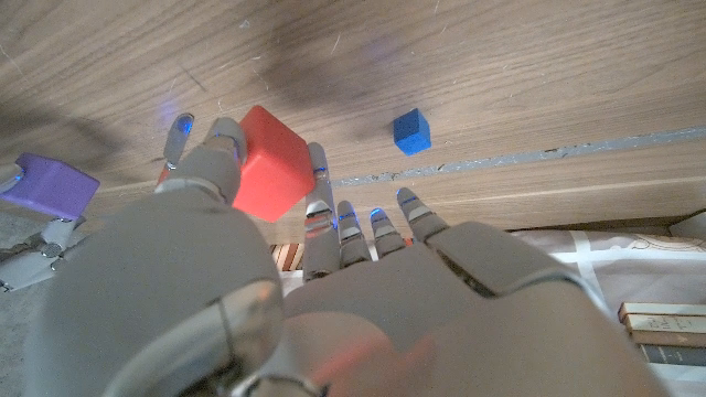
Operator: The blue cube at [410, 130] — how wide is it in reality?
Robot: 1.3 in
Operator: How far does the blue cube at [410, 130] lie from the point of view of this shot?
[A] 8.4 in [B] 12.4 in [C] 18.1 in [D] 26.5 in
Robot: [A] 8.4 in
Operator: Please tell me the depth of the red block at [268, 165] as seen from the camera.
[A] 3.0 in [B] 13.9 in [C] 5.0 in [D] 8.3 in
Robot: [C] 5.0 in
